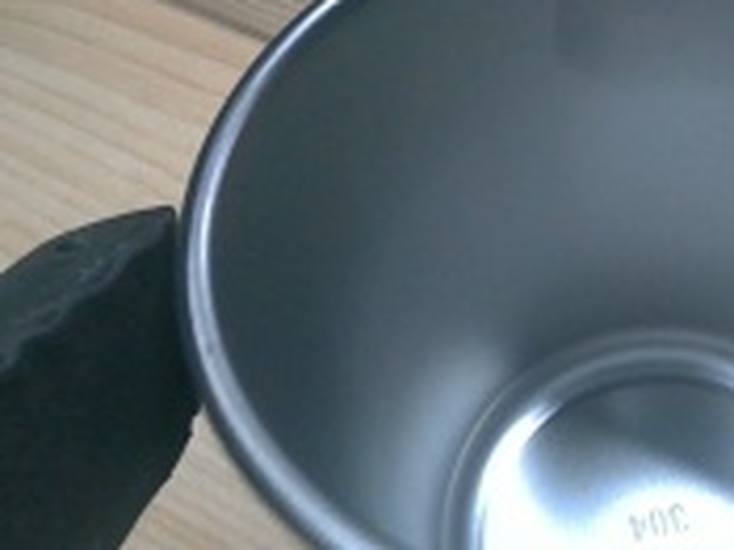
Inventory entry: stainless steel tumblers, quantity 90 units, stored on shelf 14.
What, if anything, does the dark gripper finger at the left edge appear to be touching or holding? The dark finger appears to be against or very near the outside of the rim of a metal container.
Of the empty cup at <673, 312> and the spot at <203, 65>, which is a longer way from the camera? The spot at <203, 65>.
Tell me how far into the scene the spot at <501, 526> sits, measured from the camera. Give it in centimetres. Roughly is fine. Approx. 12 centimeters.
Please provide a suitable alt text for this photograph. A close view into an empty, shiny metal container on a light wooden surface, with a dark object at the left edge.
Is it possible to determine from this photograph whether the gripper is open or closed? It cannot be determined with certainty, as only one dark finger is clearly visible.
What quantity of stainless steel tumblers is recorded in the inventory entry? 90 units
